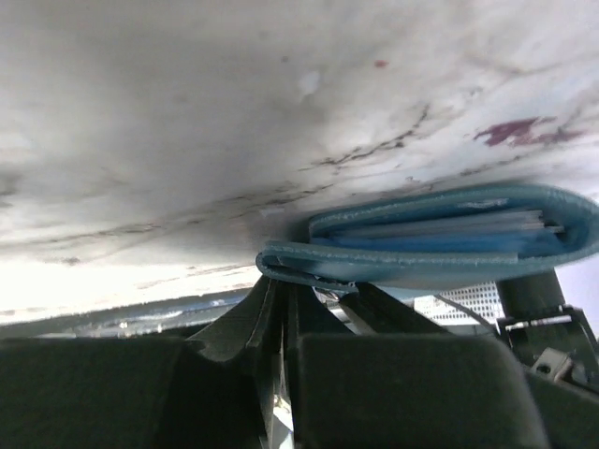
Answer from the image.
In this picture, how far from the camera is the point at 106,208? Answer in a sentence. The distance from the camera to the point at 106,208 is 2.7 in.
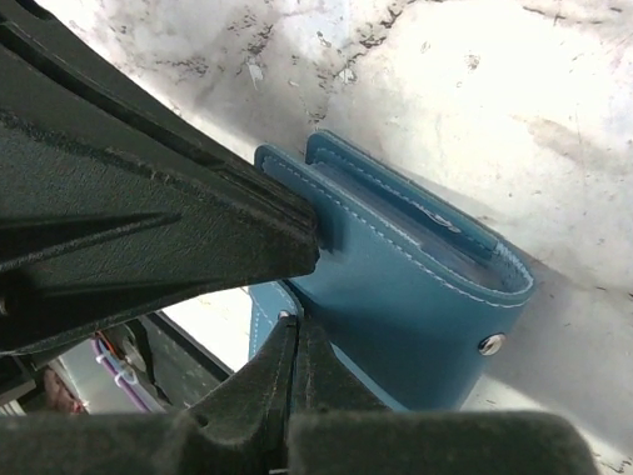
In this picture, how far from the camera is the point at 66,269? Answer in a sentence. The distance from the camera to the point at 66,269 is 4.4 in.
